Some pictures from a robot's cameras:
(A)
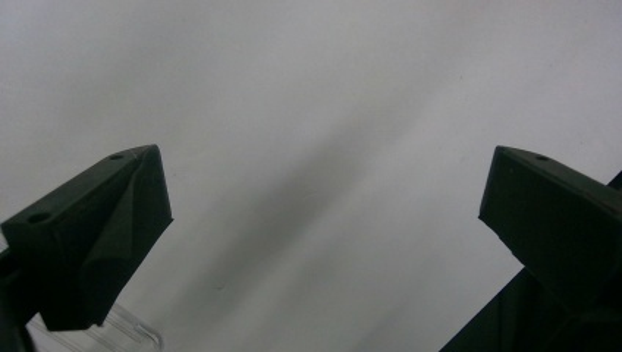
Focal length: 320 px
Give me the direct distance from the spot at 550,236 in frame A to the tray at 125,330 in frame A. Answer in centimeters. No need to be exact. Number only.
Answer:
17
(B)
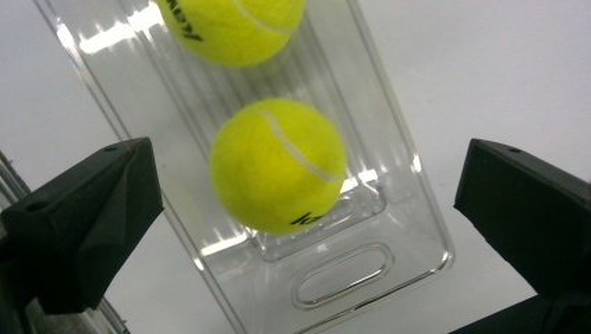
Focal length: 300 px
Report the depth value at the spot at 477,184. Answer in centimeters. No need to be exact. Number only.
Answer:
9
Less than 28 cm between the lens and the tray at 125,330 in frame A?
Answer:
Yes
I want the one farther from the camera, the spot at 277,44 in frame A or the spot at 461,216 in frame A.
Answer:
spot at 461,216 in frame A
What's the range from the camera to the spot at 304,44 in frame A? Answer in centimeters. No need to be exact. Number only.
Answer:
14
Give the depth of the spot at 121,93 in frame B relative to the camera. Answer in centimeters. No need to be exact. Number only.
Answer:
18
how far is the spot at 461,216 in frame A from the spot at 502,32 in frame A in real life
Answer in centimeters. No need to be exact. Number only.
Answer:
9
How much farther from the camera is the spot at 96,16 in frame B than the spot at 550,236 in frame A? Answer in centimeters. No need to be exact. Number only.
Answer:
10
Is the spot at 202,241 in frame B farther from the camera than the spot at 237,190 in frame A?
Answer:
Yes
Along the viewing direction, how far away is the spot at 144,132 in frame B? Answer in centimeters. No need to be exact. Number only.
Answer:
18
